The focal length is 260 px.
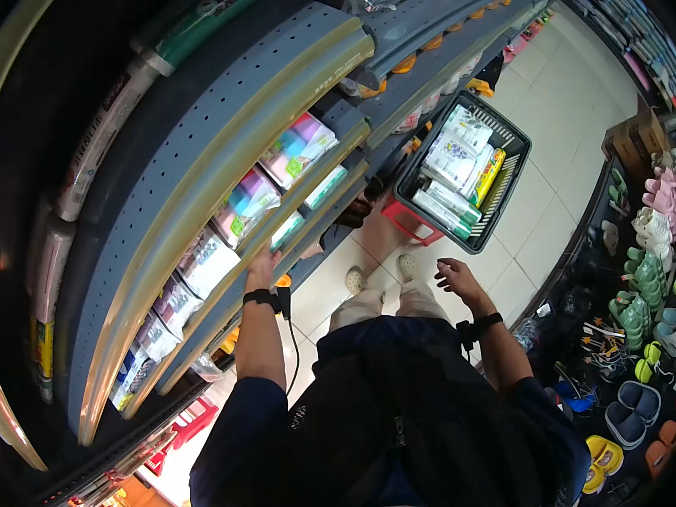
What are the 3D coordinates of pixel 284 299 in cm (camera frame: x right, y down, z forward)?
(-11.5, 10.1, 54.8)

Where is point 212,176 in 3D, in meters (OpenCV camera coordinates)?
(-0.116, -0.070, 0.214)

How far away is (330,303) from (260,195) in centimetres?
112.5

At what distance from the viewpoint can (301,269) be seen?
134.6 centimetres

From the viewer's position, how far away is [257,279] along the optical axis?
1.776 feet

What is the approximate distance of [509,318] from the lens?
55.06 inches

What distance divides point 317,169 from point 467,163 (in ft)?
1.842

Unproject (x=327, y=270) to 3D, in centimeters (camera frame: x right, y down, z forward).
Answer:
(-5.7, 9.3, 146.9)

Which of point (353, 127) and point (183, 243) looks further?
point (353, 127)

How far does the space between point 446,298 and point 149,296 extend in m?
1.191

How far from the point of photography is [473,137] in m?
0.710

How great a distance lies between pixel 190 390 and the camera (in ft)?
2.983

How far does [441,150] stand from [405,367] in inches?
25.97

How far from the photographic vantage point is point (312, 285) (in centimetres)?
153.2

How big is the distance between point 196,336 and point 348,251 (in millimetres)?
946

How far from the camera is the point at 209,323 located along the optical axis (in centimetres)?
68.0

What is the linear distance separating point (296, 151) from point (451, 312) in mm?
939

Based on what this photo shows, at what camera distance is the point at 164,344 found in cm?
45.9

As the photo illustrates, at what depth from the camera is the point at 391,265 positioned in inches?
57.14
